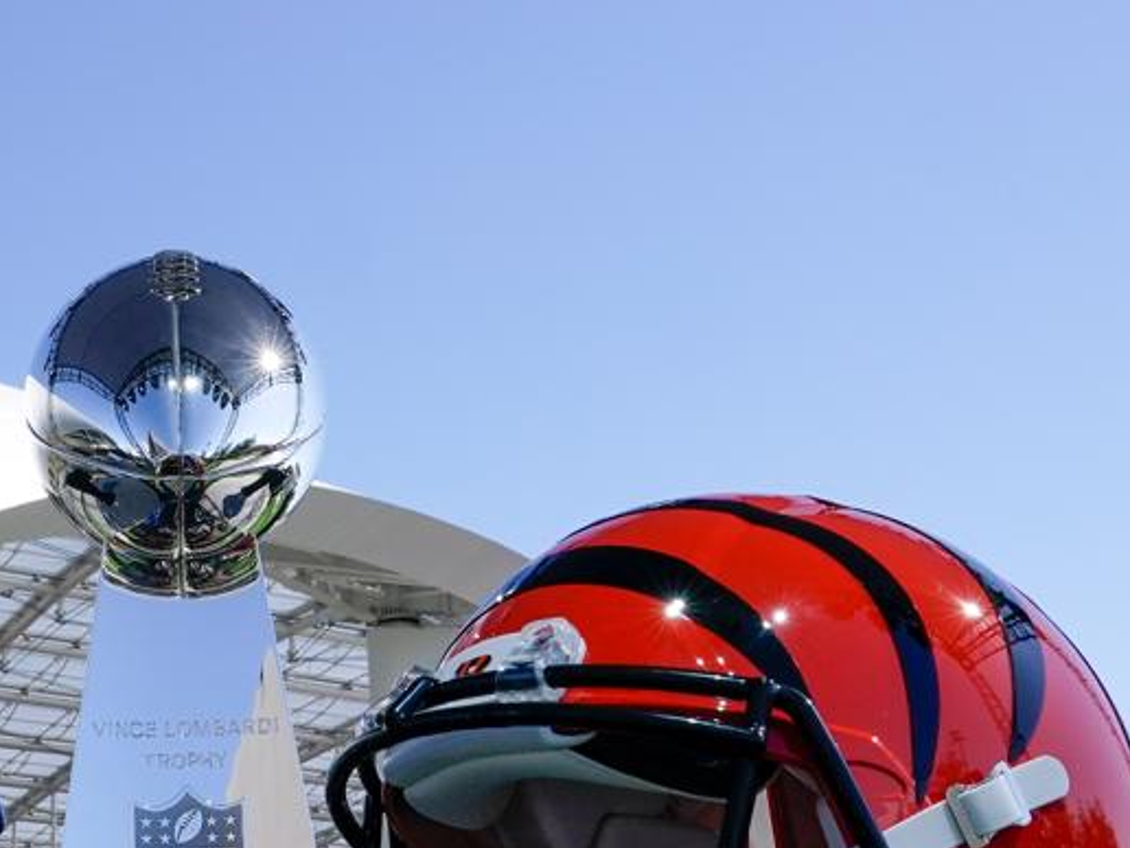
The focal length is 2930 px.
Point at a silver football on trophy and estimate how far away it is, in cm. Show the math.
Location: (176, 421)
Edge pixels: (160, 253), (189, 594)
Apparent size = sqrt((189 - 160)^2 + (594 - 253)^2) = 342 px
Physical size ≈ 19.0 cm
Depth = focal length * physical size / apparent size = 2930 * 19.0 / 342 = 162.8 cm
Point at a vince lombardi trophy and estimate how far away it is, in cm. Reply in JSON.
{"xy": [167, 739], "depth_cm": 162.9}
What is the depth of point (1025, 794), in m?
1.14
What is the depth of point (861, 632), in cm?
116.1
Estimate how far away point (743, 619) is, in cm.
115.9
